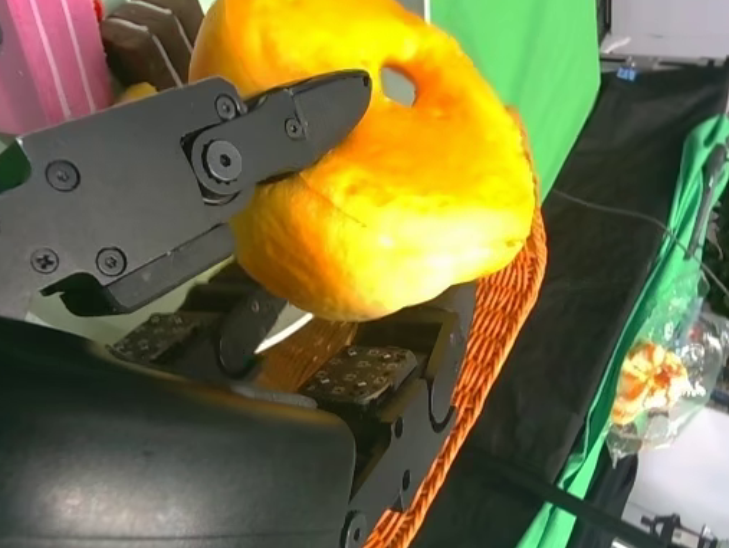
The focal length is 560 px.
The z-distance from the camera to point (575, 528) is thirty-eight inches.
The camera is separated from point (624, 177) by thirty-nine inches.
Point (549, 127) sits twenty-four inches from the camera.
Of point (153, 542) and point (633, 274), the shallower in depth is point (153, 542).
